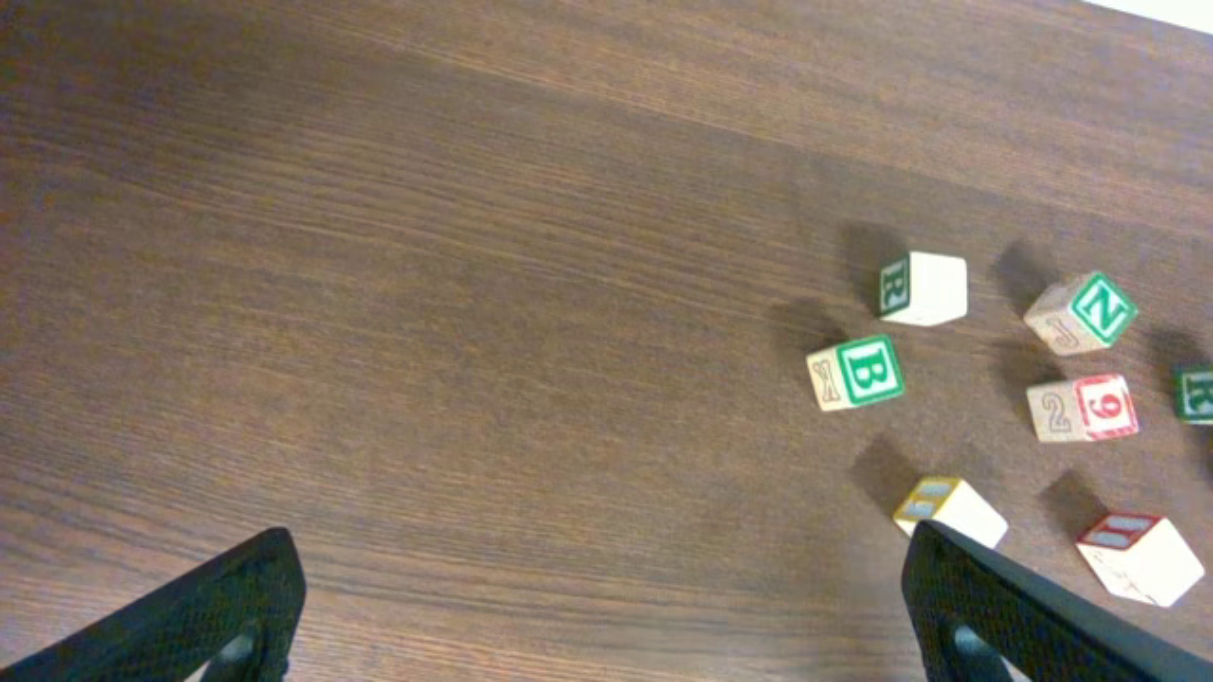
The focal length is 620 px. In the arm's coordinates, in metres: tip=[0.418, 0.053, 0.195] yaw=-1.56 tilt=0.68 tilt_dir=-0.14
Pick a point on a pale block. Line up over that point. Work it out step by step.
Pale block: pixel (923, 277)
Where the gripper would land: (554, 501)
Gap right in the image ≈ 0.180 m
Gap up in the image ≈ 0.111 m
Image right, in the arm's axes = (cos(yaw), sin(yaw)) = (cos(-1.56), sin(-1.56)) = (0.011, -1.000)
Image up, in the arm's axes = (-sin(yaw), cos(yaw)) = (1.000, 0.011)
Move = gap right * image right + gap up * image up = 0.180 * (0.011, -1.000) + 0.111 * (1.000, 0.011) = (0.113, -0.179) m
New position = tip + move = (0.418, 0.053) + (0.113, -0.179) = (0.531, -0.126) m
Length of the move = sqrt(0.113^2 + (-0.179)^2) = 0.212 m
Lined up to begin with (within 0.02 m)? 0.212 >= 0.02, so no
